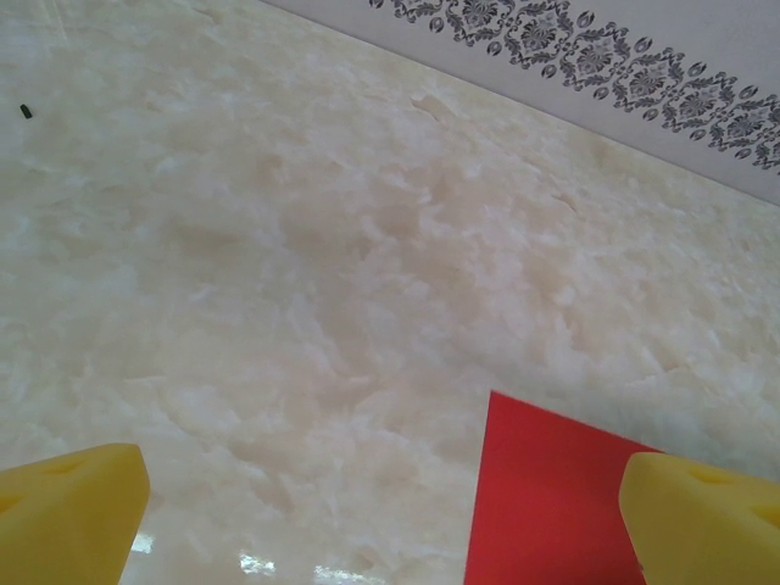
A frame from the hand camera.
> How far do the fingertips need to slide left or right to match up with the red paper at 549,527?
Right: 10.9 centimeters
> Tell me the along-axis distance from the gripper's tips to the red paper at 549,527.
14.8 centimeters
